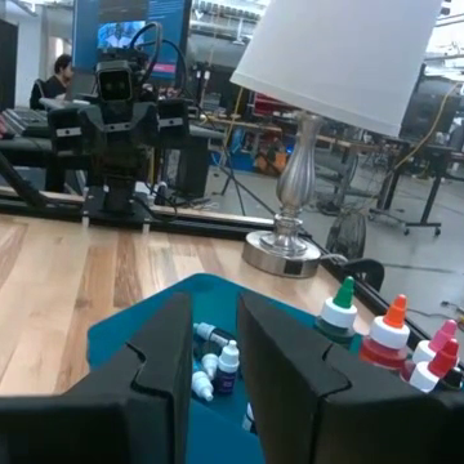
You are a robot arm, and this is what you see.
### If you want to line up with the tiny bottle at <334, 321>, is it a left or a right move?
Right.

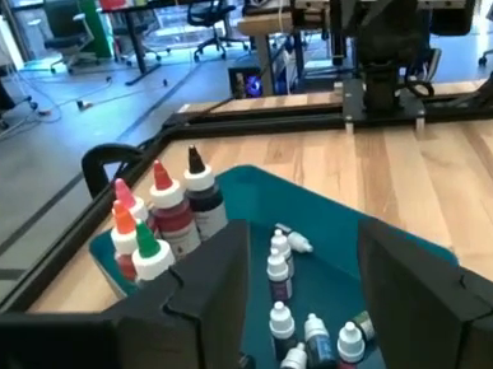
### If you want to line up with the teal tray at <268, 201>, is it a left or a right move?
Left.

